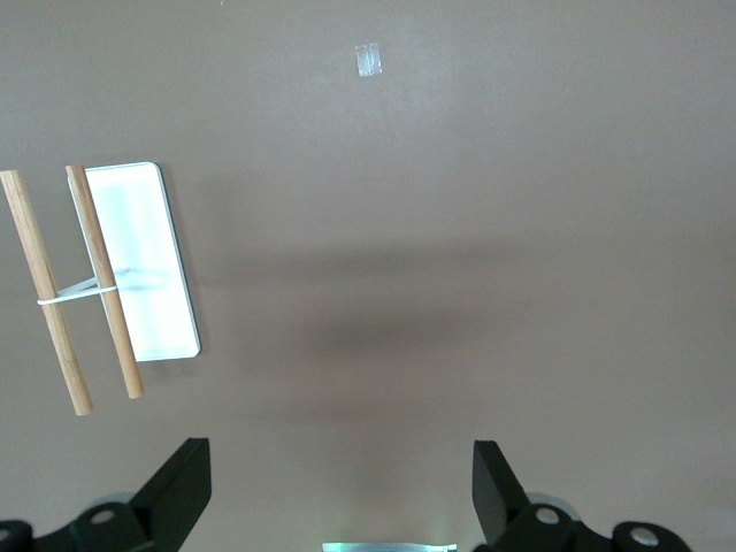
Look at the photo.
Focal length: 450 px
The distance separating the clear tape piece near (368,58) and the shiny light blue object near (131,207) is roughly 31.7 centimetres.
